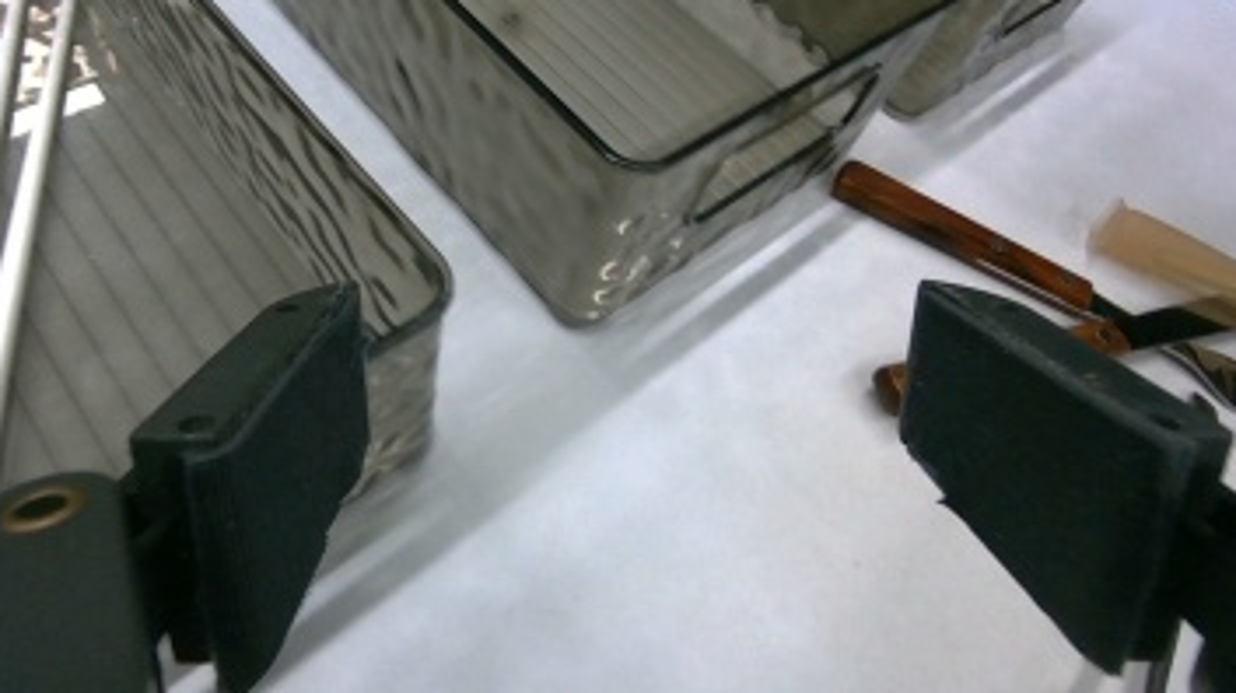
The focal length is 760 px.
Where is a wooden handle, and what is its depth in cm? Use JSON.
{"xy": [863, 190], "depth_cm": 28.0}
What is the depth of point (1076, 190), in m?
0.316
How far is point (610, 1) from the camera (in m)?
0.333
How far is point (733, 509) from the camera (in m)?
0.212
